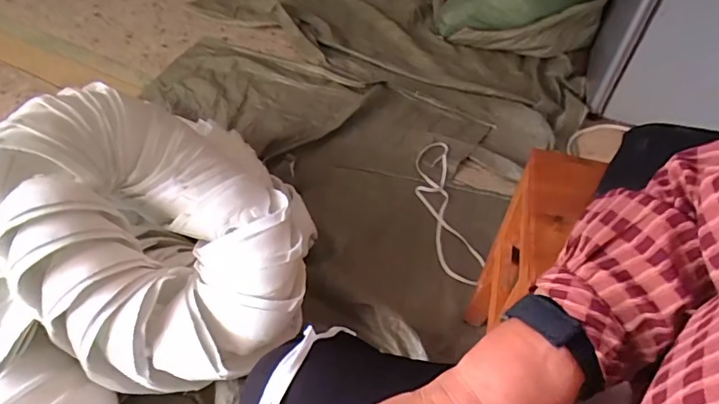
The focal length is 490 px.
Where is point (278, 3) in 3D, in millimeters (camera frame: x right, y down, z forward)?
(-285, -694, 1716)

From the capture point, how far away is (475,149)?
1338 mm

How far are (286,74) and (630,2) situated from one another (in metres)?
1.06

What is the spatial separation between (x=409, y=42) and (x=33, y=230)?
52.47 inches

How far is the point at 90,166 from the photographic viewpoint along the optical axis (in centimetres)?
77.1

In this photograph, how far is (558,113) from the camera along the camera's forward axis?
147.6 centimetres

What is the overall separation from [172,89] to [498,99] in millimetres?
975

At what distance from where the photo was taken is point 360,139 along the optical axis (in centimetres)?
133.4

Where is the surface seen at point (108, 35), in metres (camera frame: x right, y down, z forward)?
(-0.808, -0.534, 1.570)

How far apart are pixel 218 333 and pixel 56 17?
1.45 meters

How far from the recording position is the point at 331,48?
1.66 meters

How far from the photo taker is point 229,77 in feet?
4.86

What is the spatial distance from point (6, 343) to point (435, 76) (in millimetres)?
1326

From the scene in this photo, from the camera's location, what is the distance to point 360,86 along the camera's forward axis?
1519mm

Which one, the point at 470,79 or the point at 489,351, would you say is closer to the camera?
the point at 489,351

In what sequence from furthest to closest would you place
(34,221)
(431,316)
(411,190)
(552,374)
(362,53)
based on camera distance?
(362,53) > (411,190) > (431,316) > (34,221) > (552,374)

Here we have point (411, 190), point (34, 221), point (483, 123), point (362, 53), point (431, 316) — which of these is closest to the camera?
point (34, 221)

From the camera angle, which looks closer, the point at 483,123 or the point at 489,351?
the point at 489,351

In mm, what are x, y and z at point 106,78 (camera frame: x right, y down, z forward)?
(-749, -365, 1446)

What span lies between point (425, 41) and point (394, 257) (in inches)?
39.20

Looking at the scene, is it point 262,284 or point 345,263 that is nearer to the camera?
point 262,284

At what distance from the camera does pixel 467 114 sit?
1501 mm

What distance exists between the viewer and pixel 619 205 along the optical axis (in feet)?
1.15
